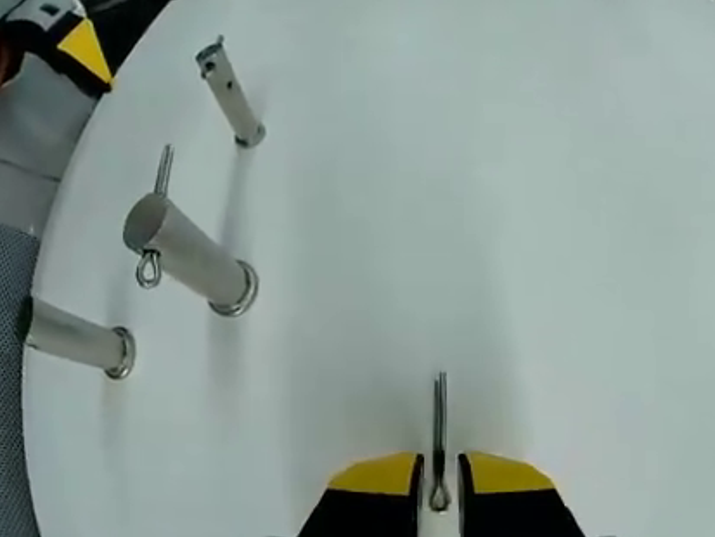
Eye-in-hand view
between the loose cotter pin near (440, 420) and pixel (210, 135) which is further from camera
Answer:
Pixel (210, 135)
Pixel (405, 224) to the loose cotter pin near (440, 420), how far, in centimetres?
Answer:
8.0 centimetres
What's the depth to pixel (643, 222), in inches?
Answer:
5.3 inches
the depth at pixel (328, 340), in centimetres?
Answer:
13.9 centimetres
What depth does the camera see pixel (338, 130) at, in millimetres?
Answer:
182 millimetres
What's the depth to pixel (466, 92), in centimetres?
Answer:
18.1 centimetres
